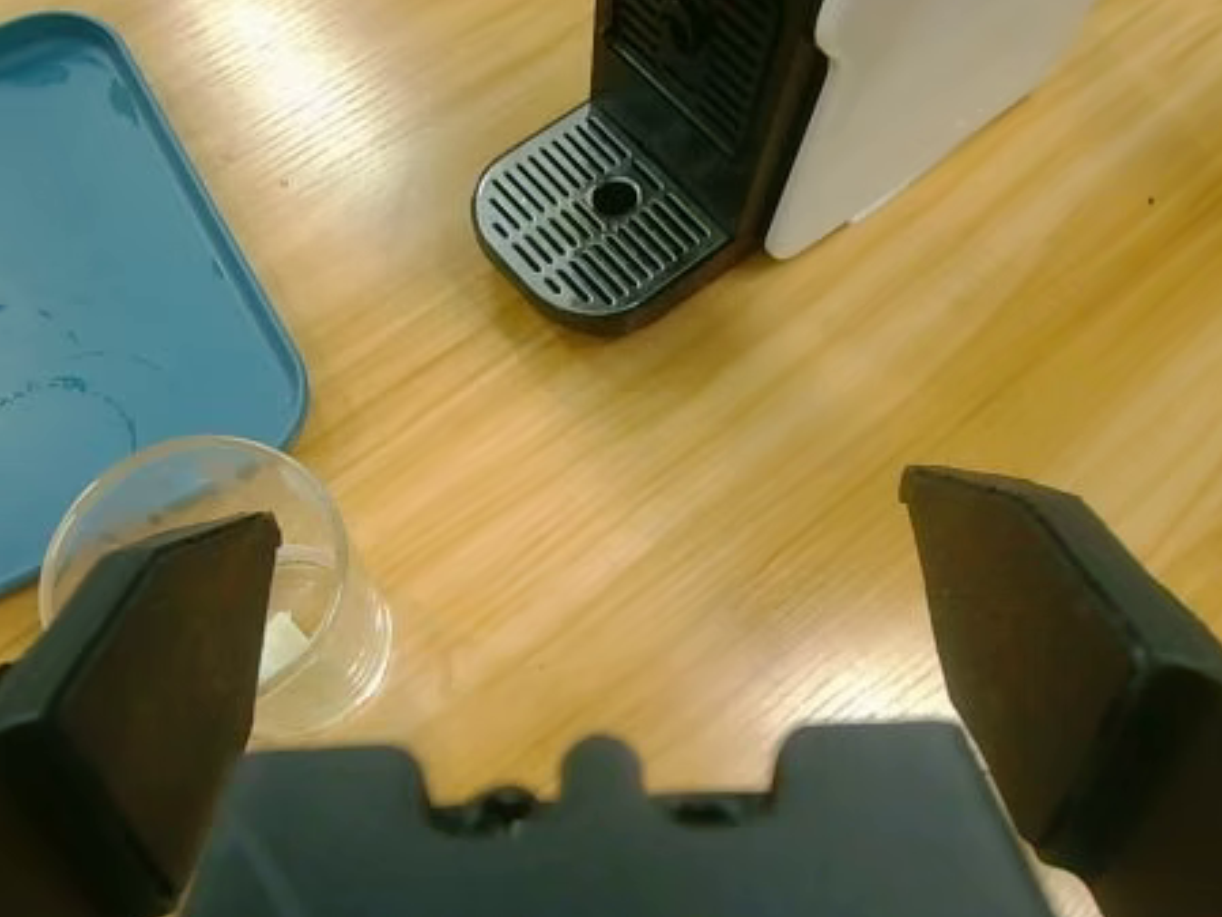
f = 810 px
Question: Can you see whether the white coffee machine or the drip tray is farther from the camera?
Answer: the drip tray

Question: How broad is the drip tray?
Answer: about 80 mm

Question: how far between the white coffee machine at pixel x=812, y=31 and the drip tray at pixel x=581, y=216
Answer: about 103 mm

